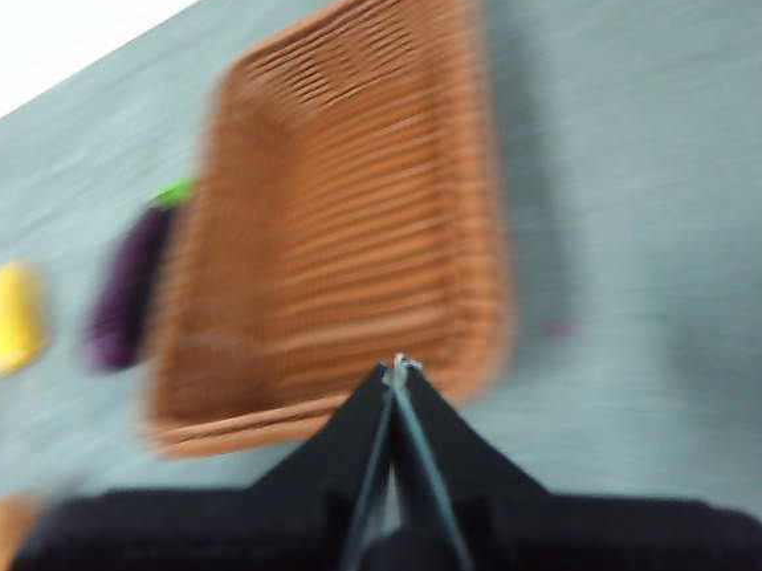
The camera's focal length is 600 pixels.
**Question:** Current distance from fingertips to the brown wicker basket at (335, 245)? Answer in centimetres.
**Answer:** about 23.2 cm

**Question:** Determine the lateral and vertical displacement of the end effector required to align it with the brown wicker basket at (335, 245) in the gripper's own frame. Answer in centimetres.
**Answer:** left 3.9 cm; down 4.9 cm

